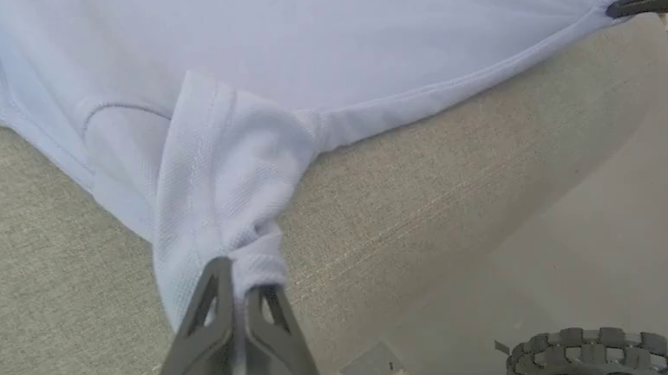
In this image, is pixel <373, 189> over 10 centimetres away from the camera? yes
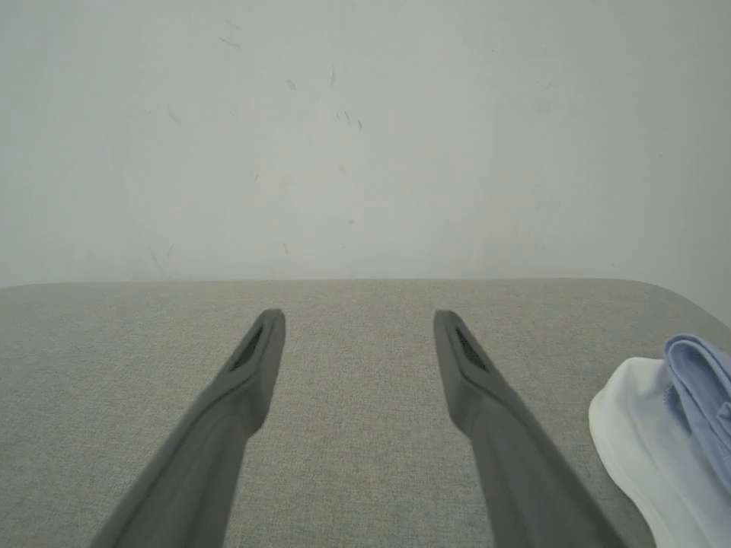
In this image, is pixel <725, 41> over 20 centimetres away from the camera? yes
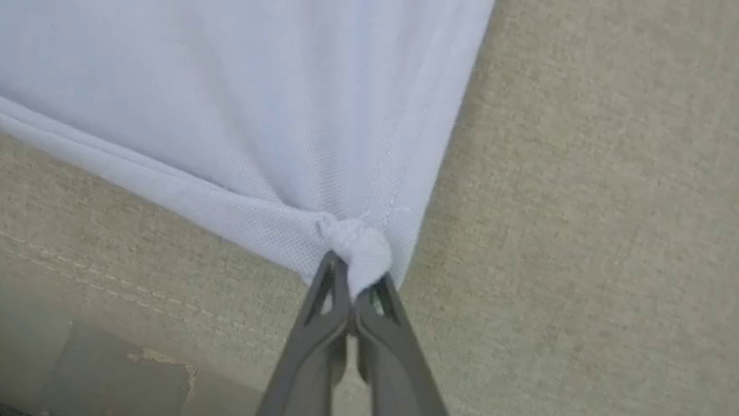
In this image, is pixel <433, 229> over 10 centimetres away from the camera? yes
